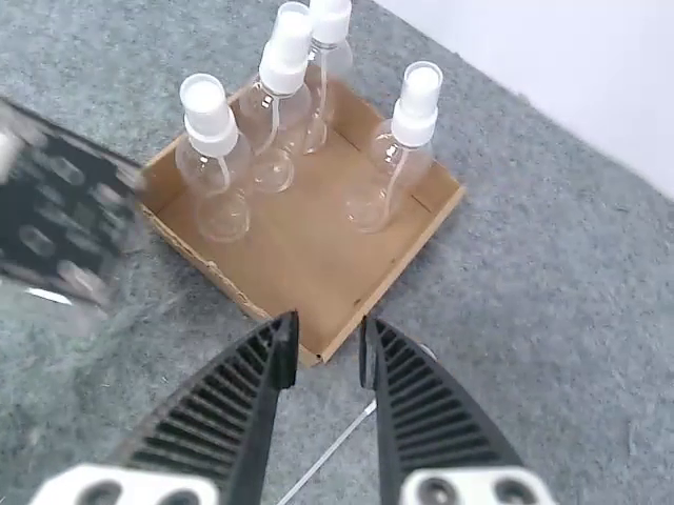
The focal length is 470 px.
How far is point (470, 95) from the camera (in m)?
0.469
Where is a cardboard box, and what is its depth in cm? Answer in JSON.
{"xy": [302, 258], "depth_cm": 35.6}
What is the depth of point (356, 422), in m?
0.318
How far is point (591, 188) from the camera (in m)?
0.463
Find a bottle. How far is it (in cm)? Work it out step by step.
Position in the image: (401, 149)
Edges: (374, 135), (431, 164)
Apparent span = sqrt((431 - 374)**2 + (164 - 135)**2) = 64 px
True span ~ 3.8 cm
Distance from the camera = focal length * true span / apparent span = 470 * 3.8 / 64 = 27.9 cm
